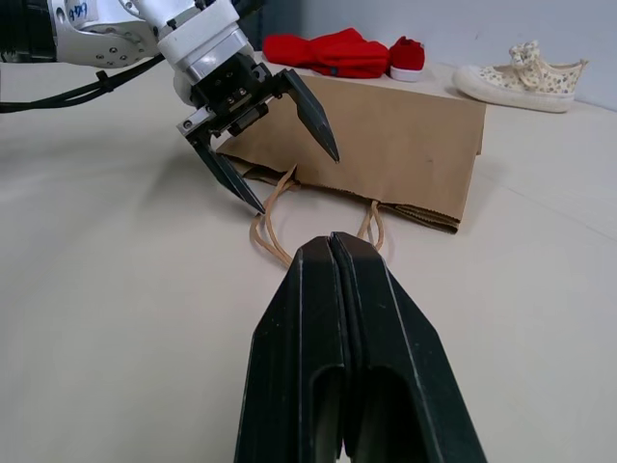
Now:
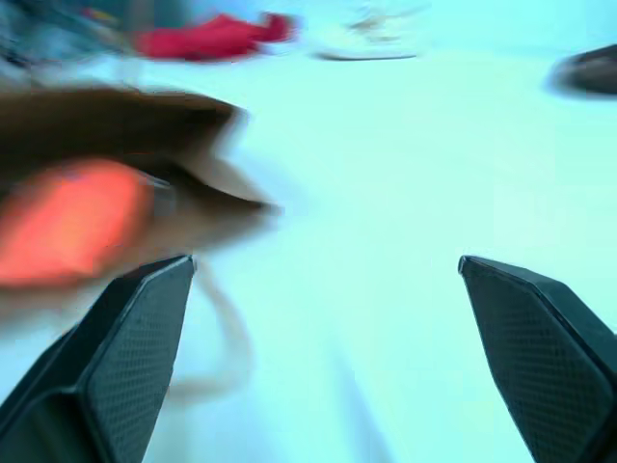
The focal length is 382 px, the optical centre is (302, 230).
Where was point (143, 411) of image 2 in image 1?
on the gripper
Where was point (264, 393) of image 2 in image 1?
out of view
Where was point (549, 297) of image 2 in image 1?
on the gripper
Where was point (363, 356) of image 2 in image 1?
out of view
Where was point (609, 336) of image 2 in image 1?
on the gripper
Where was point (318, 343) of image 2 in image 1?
out of view
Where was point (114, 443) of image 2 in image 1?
on the gripper
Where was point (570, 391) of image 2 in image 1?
on the gripper
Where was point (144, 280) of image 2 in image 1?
on the gripper
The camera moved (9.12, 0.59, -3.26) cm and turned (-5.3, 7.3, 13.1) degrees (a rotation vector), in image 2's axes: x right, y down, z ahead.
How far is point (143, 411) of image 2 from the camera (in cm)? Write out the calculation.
In image 1: it moves with the camera, so can't triangulate
Depth by eye ≈ 7.1 cm
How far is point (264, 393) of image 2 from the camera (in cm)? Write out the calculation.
In image 1: out of view, so can't triangulate
Depth by eye ≈ 16.0 cm
